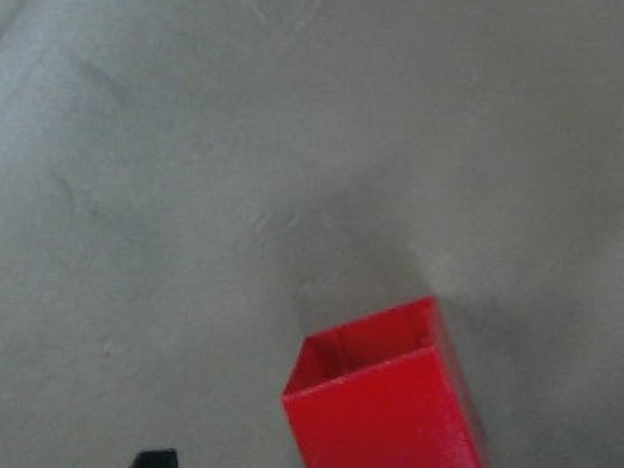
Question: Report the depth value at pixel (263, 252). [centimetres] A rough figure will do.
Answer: Approx. 17 centimetres.

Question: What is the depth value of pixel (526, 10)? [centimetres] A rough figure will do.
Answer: Approx. 15 centimetres.

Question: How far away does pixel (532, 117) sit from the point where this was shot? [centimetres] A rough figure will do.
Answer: Approx. 16 centimetres.

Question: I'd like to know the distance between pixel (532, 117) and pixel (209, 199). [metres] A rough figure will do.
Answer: Approx. 0.07 metres.

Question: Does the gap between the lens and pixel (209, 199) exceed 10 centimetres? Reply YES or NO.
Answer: YES.

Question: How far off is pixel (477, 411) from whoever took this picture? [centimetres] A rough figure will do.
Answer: Approx. 17 centimetres.

